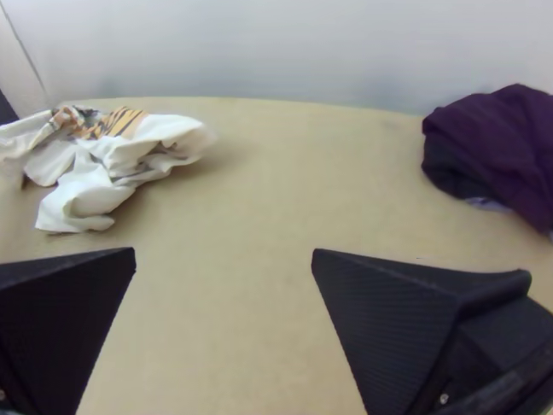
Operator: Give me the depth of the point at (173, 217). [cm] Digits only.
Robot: 38.2
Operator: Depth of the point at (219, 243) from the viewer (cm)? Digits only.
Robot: 35.2
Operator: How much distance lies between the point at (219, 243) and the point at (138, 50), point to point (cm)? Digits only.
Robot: 62.1
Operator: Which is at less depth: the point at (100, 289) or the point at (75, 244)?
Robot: point at (100, 289)
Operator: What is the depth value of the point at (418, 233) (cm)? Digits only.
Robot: 33.1
